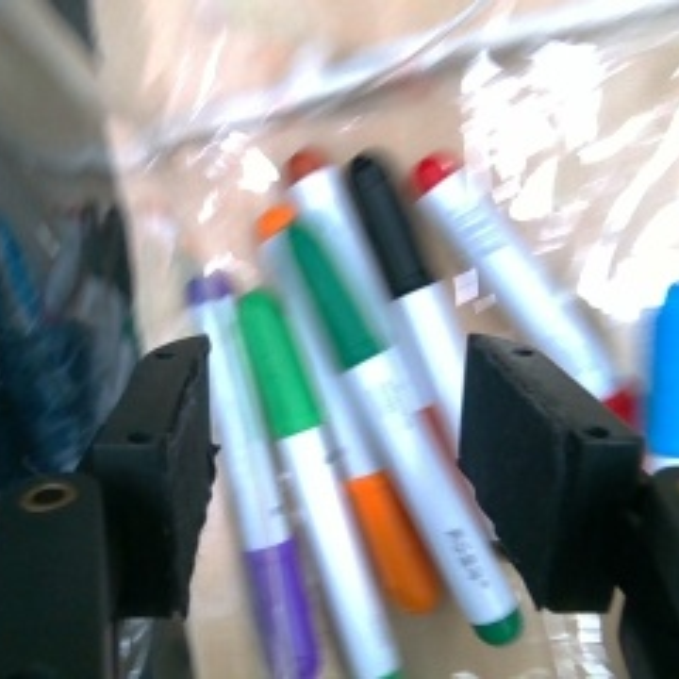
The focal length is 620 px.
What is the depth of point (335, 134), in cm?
20.4
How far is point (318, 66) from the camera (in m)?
0.203
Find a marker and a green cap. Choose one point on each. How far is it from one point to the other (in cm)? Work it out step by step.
Marker: pixel (261, 519), depth ≈ 19.4 cm
Green cap: pixel (284, 389), depth ≈ 19.1 cm
Gap in the image plane ≈ 4.2 cm
Depth gap = 19.4 − 19.1 = 0.3 cm
Straight-line distance = √(gap in the image plane² + depth gap²) = √(4.2² + 0.3²) = 4.2 cm
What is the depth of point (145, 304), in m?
0.210
